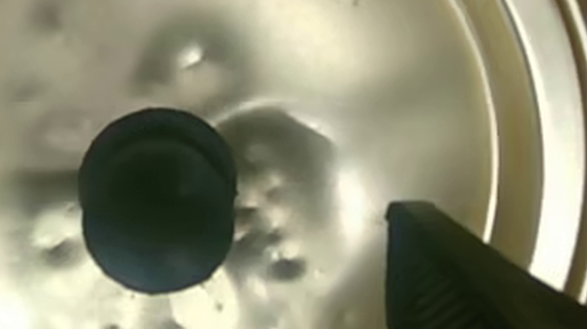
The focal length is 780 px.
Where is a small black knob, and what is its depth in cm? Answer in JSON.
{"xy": [158, 172], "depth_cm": 11.8}
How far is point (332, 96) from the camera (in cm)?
14.6
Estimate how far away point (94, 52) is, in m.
0.140
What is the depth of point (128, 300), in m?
0.142
